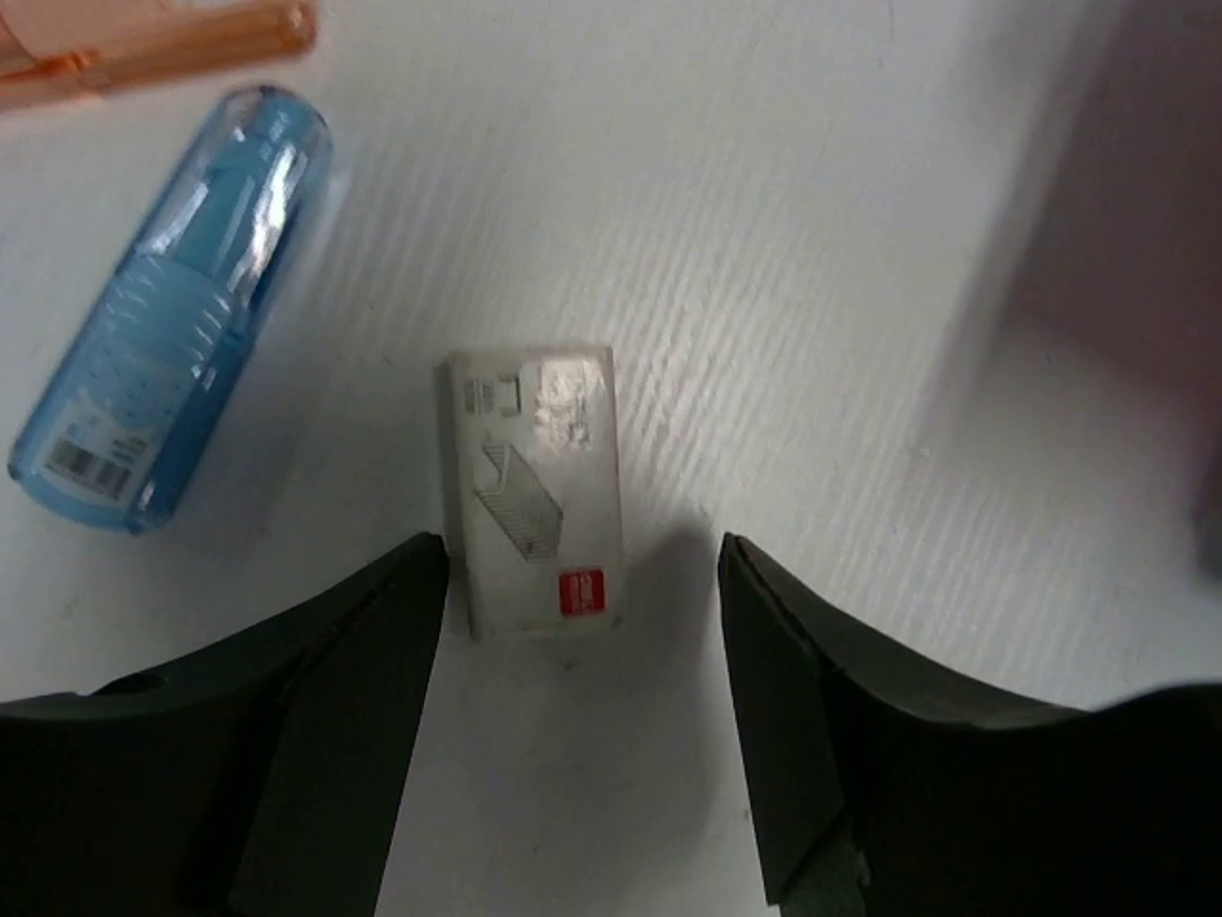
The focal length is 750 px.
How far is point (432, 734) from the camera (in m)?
0.154
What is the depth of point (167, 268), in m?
0.129
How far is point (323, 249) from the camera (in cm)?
14.4
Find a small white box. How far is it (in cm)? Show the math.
Position in the image: (537, 444)
Opposite edges: (530, 350), (547, 634)
Size in the image = √((547 − 530)² + (634 − 350)²) = 285 px
Physical size ≈ 5.3 cm
Distance from the camera = focal length × physical size / size in the image = 750 × 5.3 / 285 = 13.9 cm
